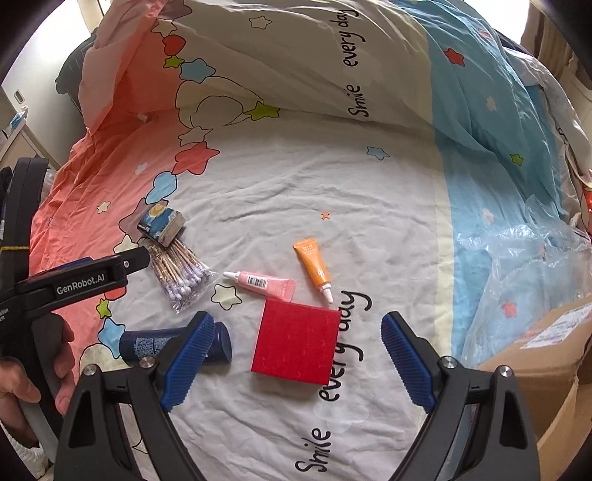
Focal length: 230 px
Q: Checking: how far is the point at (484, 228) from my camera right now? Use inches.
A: Somewhere near 9.7 inches.
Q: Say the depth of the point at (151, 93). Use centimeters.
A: It's roughly 30.1 centimeters from the lens.
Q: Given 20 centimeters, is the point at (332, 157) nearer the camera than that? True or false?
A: false
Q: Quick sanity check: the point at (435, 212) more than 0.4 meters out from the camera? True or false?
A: false
